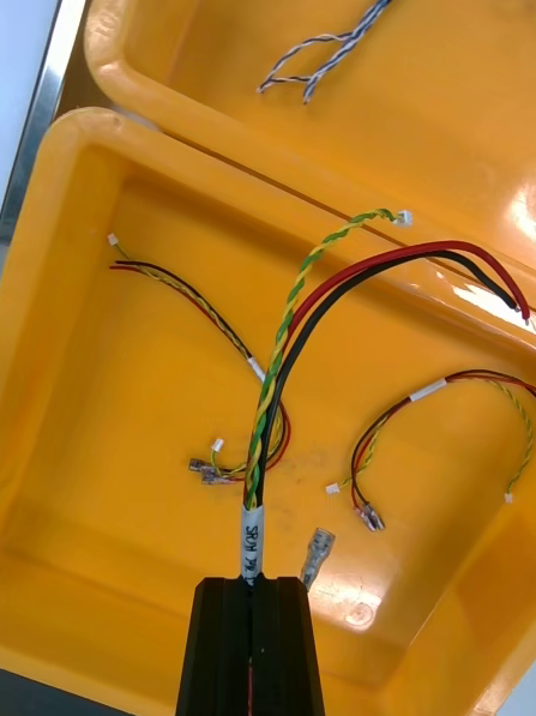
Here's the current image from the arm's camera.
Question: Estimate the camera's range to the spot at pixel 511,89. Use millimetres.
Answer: 255mm

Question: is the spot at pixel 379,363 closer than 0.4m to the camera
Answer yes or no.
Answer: yes

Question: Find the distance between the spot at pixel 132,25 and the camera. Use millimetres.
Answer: 190mm

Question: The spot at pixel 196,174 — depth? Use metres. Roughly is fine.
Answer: 0.20m

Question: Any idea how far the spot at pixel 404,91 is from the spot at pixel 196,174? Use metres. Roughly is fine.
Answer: 0.13m

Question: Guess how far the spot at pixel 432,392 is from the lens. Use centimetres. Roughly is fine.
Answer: 30cm

